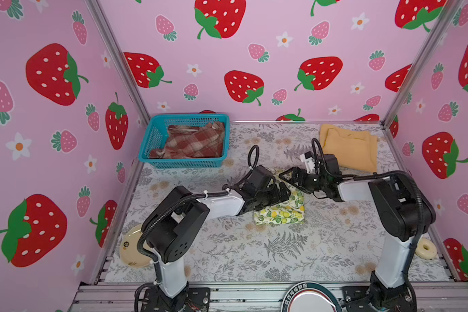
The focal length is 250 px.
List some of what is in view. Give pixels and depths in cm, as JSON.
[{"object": "teal plastic basket", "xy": [157, 131], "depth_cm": 113.4}, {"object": "red plaid skirt", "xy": [203, 141], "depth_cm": 110.7}, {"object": "aluminium base rail", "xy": [100, 310], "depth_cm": 74.2}, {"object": "white plate green rim", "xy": [309, 308], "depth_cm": 74.0}]
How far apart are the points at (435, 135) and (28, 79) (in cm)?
128.3
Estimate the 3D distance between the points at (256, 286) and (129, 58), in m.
0.969
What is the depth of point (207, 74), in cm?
107.8
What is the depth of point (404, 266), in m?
0.601
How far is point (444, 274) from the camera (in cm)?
80.7
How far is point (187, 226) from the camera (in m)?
0.488
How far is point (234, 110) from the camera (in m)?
1.209
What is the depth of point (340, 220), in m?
0.925
